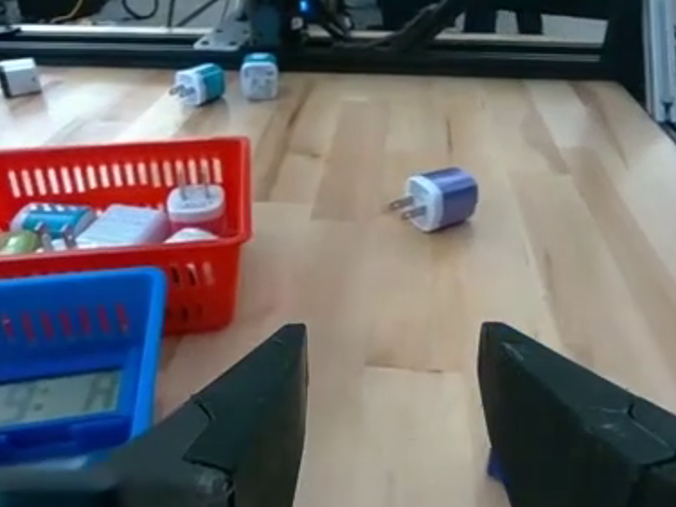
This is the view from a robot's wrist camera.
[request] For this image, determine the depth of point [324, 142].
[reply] around 46.7 cm
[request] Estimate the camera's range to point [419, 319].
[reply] around 28.8 cm
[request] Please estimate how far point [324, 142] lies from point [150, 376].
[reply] around 31.8 cm
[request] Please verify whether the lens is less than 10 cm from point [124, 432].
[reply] no
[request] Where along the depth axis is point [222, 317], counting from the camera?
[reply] around 27.9 cm
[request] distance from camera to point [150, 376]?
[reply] around 17.9 cm
